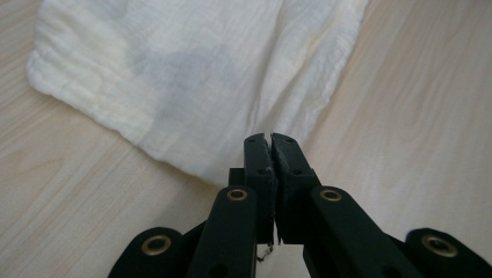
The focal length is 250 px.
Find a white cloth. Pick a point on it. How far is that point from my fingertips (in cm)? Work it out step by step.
Where the fingertips would meet: at (268, 153), depth ≈ 11.2 cm
White cloth: at (195, 73), depth ≈ 17.5 cm
Forward = object depth - fingertip depth = 17.5 - 11.2 = 6.3 cm
Right of the fingertips ≈ -4.5 cm
Down from the fingertips ≈ -5.2 cm
Straight-line distance = sqrt(forward^2 + right^2 + down^2) = sqrt(6.3^2 + (-4.5)^2 + (-5.2)^2) = 9.3 cm
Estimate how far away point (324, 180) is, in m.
0.151
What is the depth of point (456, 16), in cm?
23.0
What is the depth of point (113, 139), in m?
0.149
